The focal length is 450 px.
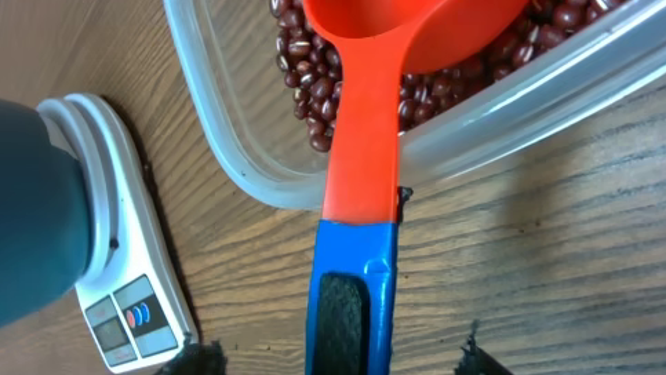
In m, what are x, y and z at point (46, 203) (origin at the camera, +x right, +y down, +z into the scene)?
(-0.176, 0.010, 0.277)

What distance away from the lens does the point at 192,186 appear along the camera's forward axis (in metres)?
0.293

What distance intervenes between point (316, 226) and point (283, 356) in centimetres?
8.3

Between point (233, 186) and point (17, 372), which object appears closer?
point (233, 186)

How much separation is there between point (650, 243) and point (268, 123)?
17.5 cm

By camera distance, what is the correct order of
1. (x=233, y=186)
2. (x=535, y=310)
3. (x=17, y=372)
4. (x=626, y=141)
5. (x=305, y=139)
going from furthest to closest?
(x=17, y=372) → (x=233, y=186) → (x=305, y=139) → (x=535, y=310) → (x=626, y=141)

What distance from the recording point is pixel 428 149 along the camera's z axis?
94mm

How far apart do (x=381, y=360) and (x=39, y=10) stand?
1.682 ft

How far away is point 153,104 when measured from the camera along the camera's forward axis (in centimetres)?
31.5

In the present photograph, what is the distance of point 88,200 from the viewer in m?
0.307

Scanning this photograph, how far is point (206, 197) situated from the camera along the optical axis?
285mm

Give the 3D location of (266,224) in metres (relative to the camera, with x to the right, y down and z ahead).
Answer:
(-0.036, 0.020, 0.247)

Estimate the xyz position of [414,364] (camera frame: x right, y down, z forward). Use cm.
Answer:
(3.5, 7.7, 19.1)

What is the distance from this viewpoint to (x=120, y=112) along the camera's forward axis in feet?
1.153

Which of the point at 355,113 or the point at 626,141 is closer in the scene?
the point at 355,113

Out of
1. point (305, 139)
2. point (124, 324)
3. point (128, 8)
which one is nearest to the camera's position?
point (305, 139)

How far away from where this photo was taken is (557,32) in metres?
0.112

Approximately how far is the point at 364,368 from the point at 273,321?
0.182 m

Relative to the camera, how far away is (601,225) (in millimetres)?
137

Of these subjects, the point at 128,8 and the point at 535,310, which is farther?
the point at 128,8

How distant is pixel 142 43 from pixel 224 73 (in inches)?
3.87

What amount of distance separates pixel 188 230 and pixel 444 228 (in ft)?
0.629

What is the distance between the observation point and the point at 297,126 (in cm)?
22.3
